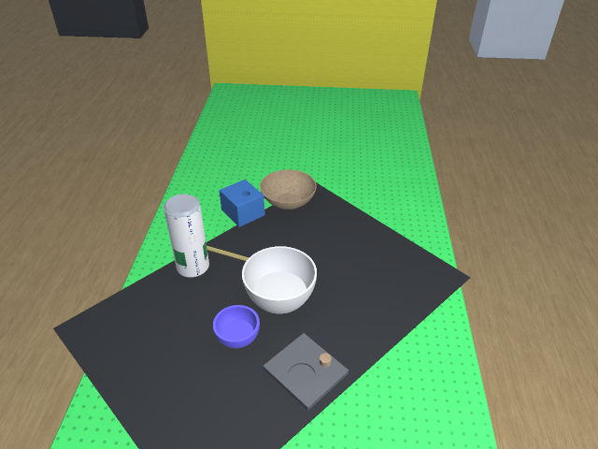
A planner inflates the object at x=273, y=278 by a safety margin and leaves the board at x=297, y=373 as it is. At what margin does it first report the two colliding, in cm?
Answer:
4.1 cm
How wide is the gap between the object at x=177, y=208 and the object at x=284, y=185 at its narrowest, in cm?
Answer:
15.2 cm
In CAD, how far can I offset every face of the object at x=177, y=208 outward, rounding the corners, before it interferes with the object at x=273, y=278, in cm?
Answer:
7.2 cm
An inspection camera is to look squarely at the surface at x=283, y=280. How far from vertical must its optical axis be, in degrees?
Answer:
0°
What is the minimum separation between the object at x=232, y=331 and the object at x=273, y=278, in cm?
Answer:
1.4 cm
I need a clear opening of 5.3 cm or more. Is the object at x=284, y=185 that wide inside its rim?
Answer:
yep
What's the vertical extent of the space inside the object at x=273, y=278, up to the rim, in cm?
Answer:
4.2 cm
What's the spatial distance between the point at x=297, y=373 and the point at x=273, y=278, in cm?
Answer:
18.0 cm
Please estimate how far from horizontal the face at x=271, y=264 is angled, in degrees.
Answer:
69°
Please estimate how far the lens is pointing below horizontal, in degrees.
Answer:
41°
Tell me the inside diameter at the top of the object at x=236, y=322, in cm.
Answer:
5.8 cm
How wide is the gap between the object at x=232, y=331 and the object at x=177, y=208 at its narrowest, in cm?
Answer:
10.3 cm
